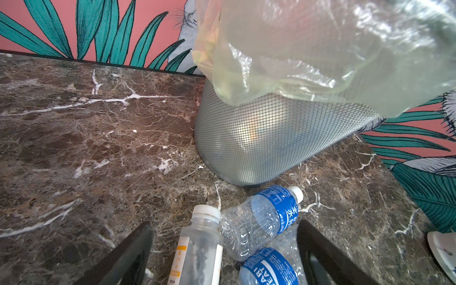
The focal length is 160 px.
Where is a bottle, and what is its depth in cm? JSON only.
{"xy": [195, 268], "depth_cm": 17.6}
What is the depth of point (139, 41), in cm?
37.6
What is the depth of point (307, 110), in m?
0.152
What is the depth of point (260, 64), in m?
0.120
